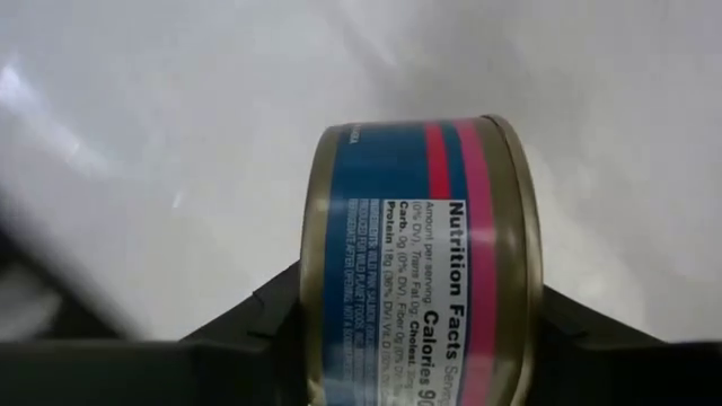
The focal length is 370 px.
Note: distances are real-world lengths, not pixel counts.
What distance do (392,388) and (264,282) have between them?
18.8 cm

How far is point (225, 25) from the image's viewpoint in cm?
17.9

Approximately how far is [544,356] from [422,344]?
22mm

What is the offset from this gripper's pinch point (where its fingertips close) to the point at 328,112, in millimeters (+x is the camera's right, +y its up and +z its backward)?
(-28, 67, -76)

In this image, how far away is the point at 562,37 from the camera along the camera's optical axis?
14.9 centimetres

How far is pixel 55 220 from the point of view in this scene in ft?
0.878

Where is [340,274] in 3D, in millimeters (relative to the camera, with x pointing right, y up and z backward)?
(-5, -13, -71)

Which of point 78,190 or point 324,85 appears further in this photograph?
point 78,190

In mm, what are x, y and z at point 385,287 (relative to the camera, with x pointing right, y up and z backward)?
(4, -15, -69)

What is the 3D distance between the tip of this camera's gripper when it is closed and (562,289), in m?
0.133

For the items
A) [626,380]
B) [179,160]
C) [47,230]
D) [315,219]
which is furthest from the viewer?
[47,230]

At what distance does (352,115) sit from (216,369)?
15.9cm

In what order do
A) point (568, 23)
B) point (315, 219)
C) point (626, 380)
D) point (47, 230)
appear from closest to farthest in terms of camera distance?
point (626, 380), point (315, 219), point (568, 23), point (47, 230)

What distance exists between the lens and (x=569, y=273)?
19.2 cm

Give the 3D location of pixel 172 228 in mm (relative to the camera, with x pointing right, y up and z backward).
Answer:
(-129, -15, -244)

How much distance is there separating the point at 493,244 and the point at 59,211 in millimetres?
313

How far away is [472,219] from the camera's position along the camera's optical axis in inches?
2.80

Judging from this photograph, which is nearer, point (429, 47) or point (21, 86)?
point (429, 47)

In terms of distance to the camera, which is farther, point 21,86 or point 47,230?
point 47,230

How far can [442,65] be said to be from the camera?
0.164 m

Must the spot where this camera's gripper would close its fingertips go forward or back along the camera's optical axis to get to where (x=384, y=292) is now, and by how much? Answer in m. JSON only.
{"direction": "back", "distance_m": 0.040}

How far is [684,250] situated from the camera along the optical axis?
0.567ft

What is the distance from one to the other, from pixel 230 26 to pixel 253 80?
0.027 m

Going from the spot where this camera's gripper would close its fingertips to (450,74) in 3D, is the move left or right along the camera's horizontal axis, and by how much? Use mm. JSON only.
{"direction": "right", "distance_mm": 29}

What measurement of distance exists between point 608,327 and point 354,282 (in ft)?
0.146

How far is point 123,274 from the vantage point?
0.275 metres

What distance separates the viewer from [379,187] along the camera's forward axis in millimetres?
76
